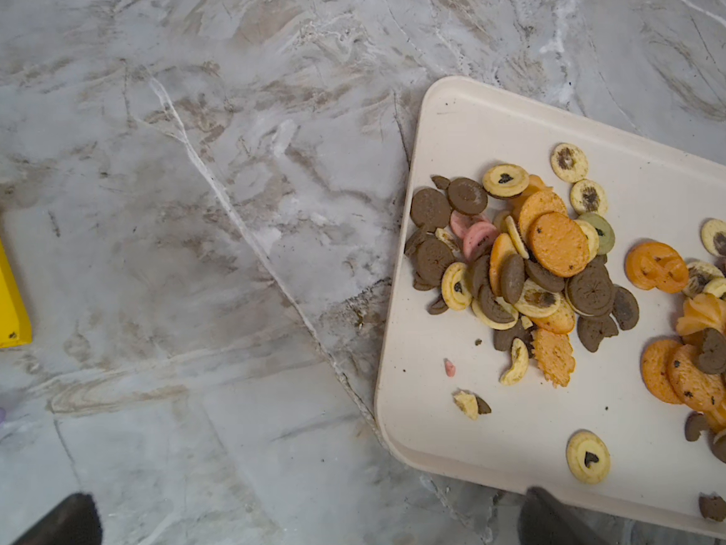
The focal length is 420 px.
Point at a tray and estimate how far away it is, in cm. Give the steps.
Pixel: (482, 124)
Opposite edges: (607, 512), (688, 153)
Size in pixels = √((688 - 607)² + (512 - 153)²) = 368 px
Physical size ≈ 27.7 cm
Depth = focal length · physical size / size in pixels = 420 · 27.7 / 368 = 31.6 cm
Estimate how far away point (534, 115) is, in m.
0.33
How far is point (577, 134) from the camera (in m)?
0.34
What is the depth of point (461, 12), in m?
0.35
